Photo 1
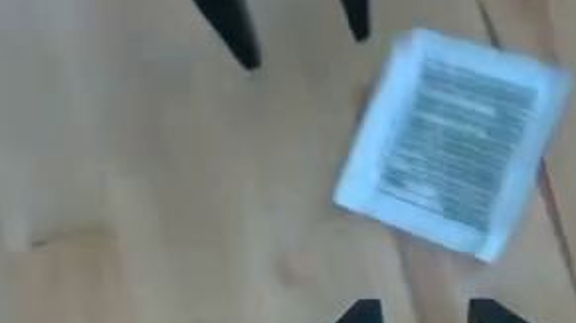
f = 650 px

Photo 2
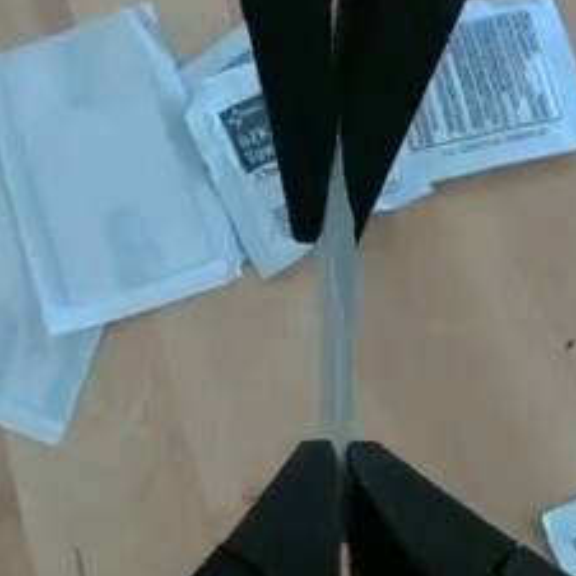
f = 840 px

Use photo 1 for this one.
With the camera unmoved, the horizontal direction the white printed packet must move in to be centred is left.
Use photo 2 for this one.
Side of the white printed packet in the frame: left.
